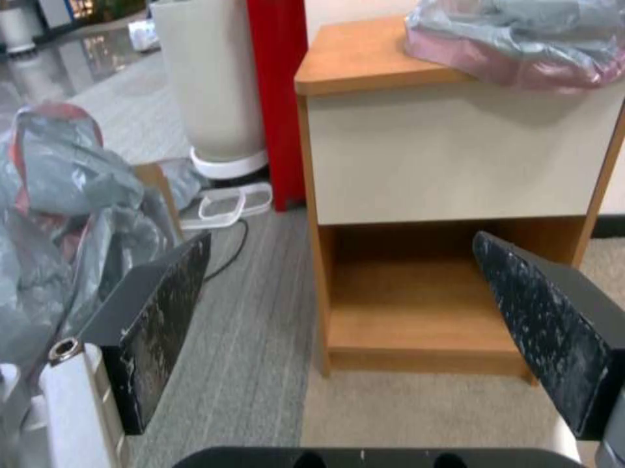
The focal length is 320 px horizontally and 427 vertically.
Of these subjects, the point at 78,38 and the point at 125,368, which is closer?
the point at 125,368

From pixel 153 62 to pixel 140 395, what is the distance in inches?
141.71

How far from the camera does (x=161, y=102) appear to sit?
6.962 feet

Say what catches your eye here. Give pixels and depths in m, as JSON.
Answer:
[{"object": "garbage bag", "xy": [521, 39], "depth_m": 0.323}, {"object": "counter", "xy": [365, 61], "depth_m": 0.402}]

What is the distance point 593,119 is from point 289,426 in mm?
553

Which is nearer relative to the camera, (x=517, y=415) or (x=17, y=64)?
(x=517, y=415)

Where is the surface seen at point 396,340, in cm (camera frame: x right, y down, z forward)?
(15.4, 14.7, 58.0)

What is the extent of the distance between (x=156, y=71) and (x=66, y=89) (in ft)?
2.62

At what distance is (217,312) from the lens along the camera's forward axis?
774 millimetres

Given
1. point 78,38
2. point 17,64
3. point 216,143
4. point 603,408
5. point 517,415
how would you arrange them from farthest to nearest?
1. point 78,38
2. point 17,64
3. point 216,143
4. point 517,415
5. point 603,408

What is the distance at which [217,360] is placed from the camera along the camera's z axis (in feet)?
2.24

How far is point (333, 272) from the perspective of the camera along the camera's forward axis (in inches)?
27.07

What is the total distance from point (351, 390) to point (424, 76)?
437 millimetres

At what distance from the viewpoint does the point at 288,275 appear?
839mm

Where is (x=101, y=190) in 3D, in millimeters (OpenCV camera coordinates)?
(-441, -67, 660)

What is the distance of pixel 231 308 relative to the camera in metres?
0.78

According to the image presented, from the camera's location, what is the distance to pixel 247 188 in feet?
3.74

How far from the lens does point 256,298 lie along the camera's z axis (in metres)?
0.80
